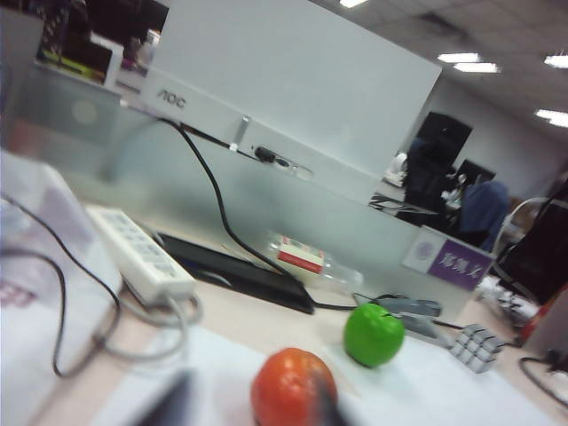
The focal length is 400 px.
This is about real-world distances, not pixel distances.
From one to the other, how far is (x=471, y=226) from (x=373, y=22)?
3628 millimetres

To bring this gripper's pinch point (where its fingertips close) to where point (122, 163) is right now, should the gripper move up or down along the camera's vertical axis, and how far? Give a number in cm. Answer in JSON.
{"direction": "up", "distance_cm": 11.8}

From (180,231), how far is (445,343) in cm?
51.9

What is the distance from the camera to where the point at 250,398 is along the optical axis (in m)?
0.37

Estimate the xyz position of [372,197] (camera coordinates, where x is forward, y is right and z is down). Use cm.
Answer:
(86.8, 17.4, -3.6)

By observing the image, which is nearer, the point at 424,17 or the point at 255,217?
the point at 255,217

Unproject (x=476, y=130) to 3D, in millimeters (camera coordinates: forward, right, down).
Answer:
(6642, 3027, -1379)

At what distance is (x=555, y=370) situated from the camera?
0.87 metres

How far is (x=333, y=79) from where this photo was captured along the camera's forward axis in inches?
31.78

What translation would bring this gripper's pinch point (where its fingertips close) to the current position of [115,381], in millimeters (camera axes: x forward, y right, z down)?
(252, -141, 105)

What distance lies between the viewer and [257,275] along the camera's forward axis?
0.63m

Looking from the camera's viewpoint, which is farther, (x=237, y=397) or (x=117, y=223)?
(x=117, y=223)

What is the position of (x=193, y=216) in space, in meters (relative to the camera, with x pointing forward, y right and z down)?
(0.691, -0.169, 0.004)

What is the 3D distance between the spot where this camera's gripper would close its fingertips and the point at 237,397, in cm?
32.7

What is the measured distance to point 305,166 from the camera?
84.3cm

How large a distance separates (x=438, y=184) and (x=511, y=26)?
3.41 m

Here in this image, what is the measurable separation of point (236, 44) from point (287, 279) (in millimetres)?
473

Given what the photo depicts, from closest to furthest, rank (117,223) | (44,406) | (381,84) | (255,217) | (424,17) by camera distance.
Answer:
(44,406) < (117,223) < (255,217) < (381,84) < (424,17)

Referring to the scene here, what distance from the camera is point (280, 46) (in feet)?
2.61

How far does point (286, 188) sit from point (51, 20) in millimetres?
482

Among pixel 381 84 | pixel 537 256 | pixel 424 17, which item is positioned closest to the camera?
pixel 381 84

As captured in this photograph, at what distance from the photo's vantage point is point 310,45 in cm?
79.2

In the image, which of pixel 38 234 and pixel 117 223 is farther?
pixel 117 223

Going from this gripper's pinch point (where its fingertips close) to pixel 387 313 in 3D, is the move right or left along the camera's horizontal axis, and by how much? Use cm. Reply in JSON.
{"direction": "right", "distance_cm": 14.0}

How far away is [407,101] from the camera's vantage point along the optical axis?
2.683 feet

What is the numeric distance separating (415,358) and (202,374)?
0.38 metres

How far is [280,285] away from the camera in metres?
0.64
